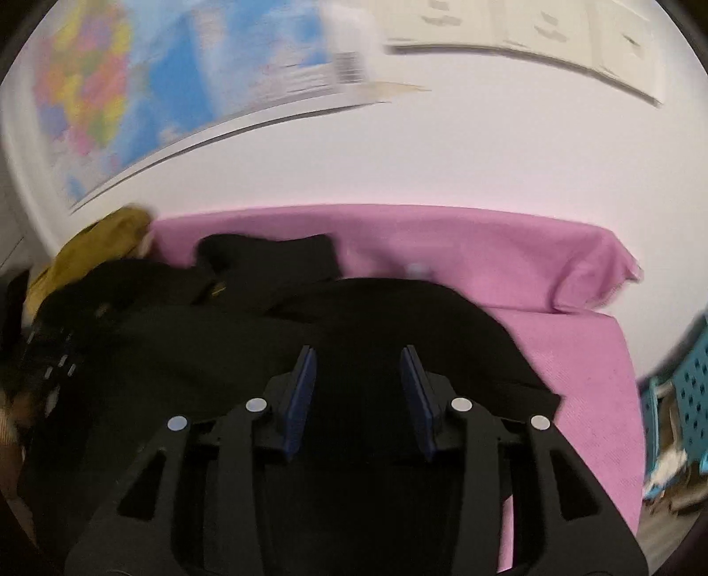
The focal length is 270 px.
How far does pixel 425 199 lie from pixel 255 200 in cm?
19.0

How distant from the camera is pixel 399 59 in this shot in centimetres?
15.1

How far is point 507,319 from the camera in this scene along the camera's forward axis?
188 millimetres

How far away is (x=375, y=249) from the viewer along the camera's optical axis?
267 millimetres

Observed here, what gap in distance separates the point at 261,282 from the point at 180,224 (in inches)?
9.19

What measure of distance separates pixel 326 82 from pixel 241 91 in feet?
0.290

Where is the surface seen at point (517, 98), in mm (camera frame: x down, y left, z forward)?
(-147, -124, 142)

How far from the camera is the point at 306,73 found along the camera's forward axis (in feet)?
0.573

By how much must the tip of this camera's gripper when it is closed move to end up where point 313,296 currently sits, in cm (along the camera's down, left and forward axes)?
(-3.2, 3.3, 8.0)

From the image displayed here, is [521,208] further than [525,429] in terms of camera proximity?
Yes

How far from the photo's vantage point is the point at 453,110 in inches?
6.72

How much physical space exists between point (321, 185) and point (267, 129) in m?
0.081

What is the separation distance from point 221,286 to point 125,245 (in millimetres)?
242

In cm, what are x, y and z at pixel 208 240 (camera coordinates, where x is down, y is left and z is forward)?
(-5.6, 16.3, 27.1)

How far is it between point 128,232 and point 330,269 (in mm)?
343

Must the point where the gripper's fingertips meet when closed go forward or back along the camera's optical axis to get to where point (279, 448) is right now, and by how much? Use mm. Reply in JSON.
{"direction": "back", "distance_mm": 62}

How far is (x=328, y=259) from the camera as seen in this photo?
0.244m

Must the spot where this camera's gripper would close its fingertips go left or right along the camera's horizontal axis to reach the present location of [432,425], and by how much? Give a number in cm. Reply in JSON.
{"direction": "right", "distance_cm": 2.3}

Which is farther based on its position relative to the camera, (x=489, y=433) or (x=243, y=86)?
(x=243, y=86)

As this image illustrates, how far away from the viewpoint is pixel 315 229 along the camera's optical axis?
0.274 meters

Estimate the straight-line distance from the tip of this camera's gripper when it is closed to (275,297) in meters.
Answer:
0.105

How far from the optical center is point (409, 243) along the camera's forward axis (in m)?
0.253

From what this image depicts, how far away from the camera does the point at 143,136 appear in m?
0.246

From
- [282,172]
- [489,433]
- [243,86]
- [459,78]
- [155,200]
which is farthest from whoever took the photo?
[155,200]

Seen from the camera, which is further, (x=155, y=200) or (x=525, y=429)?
(x=155, y=200)

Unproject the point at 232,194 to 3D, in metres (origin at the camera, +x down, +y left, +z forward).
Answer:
(-0.115, 0.148, 0.293)

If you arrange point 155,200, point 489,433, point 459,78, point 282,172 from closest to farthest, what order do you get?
point 489,433 < point 459,78 < point 282,172 < point 155,200
